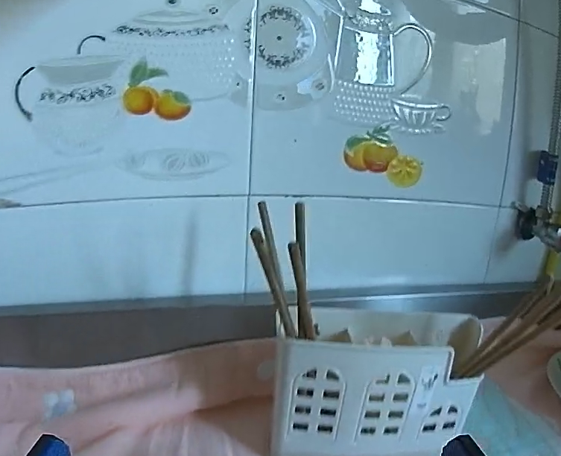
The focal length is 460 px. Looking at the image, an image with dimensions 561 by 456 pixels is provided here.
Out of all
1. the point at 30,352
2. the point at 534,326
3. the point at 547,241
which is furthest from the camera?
the point at 547,241

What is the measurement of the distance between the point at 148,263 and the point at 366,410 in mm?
261

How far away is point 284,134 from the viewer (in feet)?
1.510

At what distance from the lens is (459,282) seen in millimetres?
571

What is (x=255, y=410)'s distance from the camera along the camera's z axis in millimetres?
463

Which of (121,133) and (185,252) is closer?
(121,133)

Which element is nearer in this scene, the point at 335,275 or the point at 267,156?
the point at 267,156

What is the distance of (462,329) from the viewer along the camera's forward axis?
0.416 m

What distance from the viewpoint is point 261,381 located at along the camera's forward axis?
0.480 m

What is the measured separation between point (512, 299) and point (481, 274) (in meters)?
0.060

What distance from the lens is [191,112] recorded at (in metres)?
0.430

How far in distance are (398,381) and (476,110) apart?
13.35 inches

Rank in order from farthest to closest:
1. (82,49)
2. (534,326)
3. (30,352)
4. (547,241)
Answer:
(547,241) → (30,352) → (82,49) → (534,326)

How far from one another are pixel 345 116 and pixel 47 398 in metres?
0.434

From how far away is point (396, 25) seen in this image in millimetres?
456

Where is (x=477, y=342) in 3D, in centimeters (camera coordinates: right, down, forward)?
(19.0, 10.3, 40.1)

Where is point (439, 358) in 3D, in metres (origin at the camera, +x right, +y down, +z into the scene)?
(0.134, 0.104, 0.355)

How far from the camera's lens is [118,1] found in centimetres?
37.9

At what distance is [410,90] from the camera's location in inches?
18.95

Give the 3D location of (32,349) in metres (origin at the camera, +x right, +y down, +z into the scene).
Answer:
(-0.263, 0.120, 0.422)

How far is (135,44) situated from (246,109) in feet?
0.415

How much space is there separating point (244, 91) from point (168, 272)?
0.658ft
